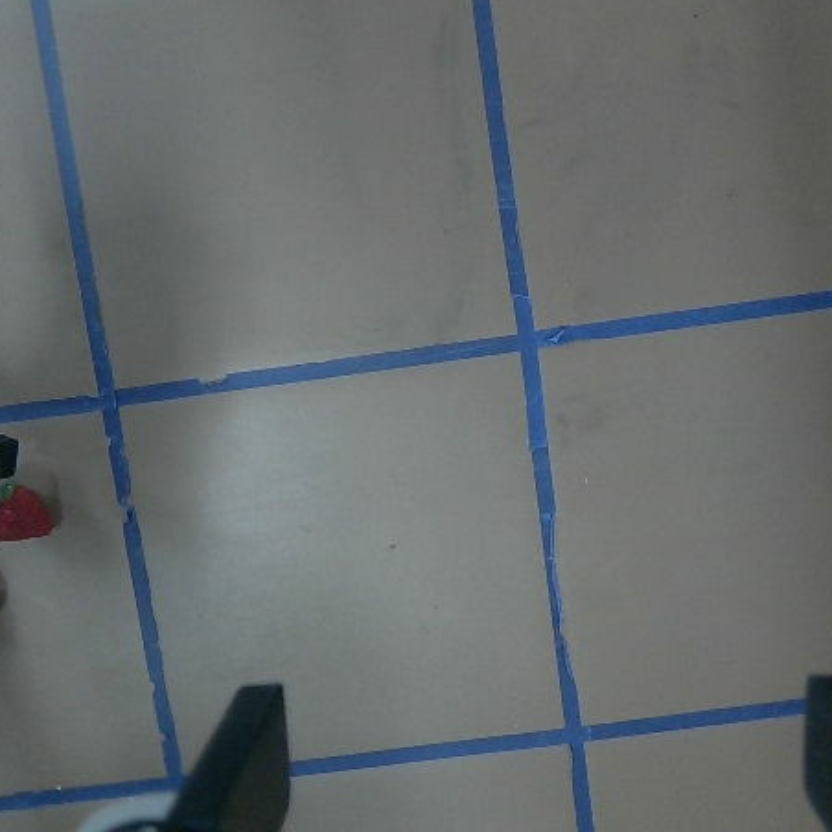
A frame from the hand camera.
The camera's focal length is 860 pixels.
Prompt: Right or left: which way to slide the gripper toward the strawberry at 24,518? Tell me briefly.
Response: From what I can see, left.

Prompt: Report the depth value at the strawberry at 24,518. Answer in a sentence.
Response: It's 48.1 centimetres away.

